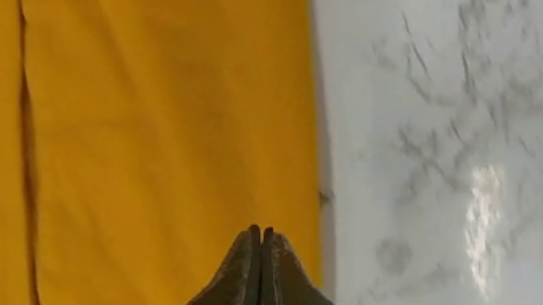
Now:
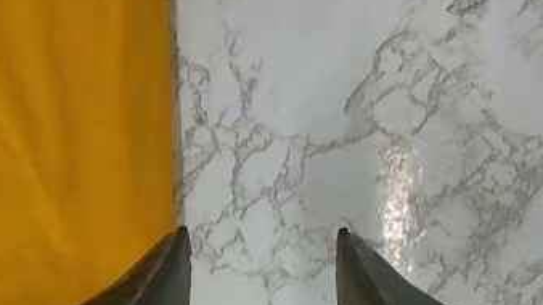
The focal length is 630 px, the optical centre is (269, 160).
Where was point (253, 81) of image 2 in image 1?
out of view
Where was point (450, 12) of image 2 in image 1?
out of view
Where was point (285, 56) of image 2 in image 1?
out of view
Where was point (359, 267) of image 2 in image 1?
on the gripper
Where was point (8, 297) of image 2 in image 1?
out of view
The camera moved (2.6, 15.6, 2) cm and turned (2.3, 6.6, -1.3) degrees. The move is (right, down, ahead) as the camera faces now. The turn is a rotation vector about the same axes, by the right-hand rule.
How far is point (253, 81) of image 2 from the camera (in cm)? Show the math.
In image 1: out of view, so can't triangulate
Depth by eye ≈ 21.4 cm
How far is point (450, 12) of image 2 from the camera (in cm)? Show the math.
In image 1: out of view, so can't triangulate
Depth by eye ≈ 20.6 cm
